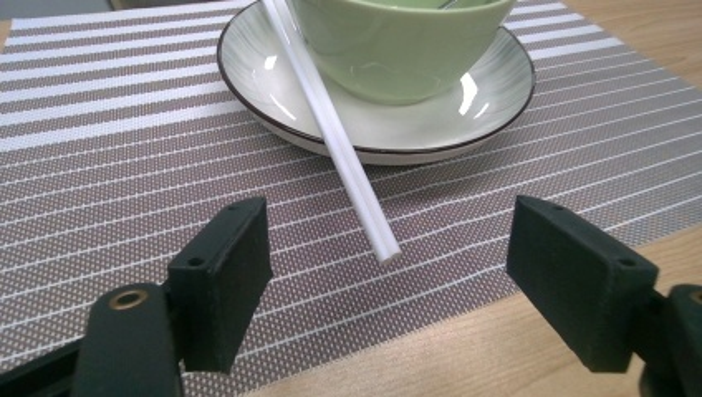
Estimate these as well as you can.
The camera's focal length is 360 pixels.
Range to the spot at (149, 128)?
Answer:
202 millimeters
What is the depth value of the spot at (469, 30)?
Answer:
157 millimeters
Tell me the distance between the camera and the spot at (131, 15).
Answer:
279 millimeters
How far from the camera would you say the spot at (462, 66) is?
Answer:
182 millimeters
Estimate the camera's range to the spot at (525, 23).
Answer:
305 millimeters
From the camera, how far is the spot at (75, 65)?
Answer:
234 millimeters
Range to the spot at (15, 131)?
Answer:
194 millimeters
